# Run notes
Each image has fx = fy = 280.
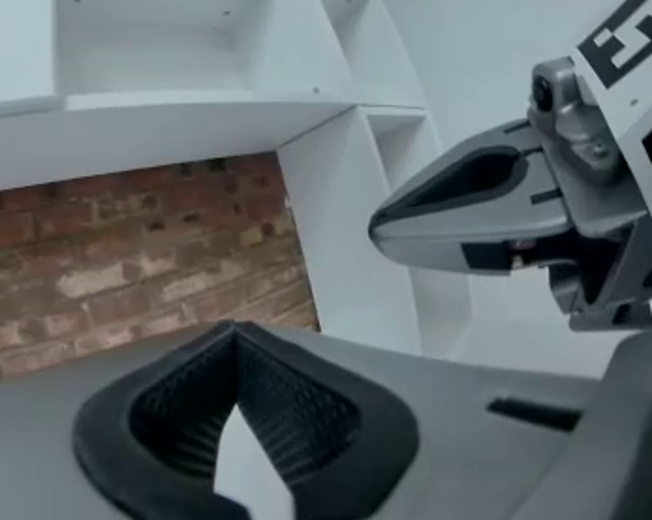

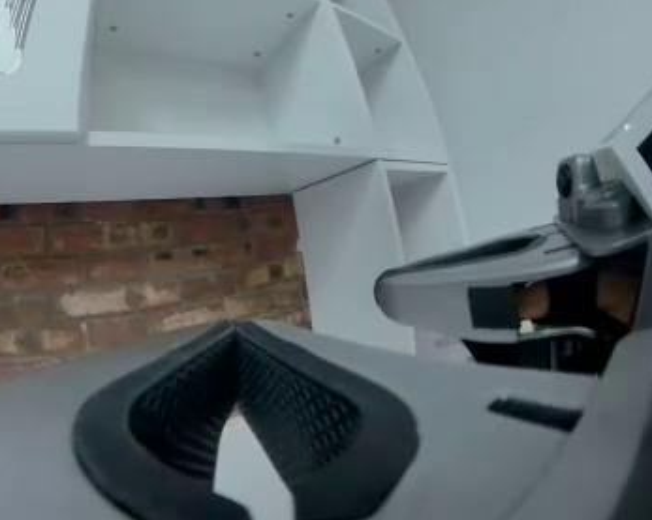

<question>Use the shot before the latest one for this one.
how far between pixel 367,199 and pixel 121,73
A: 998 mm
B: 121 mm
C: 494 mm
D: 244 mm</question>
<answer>C</answer>
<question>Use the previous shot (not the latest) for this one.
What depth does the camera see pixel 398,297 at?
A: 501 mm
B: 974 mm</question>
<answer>A</answer>
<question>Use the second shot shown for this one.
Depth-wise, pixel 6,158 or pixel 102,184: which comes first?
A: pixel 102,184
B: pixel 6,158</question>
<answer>B</answer>
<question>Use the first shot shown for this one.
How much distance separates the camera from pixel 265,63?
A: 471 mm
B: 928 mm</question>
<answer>A</answer>
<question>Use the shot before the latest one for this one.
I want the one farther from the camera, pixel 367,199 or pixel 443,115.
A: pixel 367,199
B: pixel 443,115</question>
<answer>B</answer>
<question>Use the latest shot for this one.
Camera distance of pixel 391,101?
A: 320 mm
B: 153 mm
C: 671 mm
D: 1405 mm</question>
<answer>C</answer>
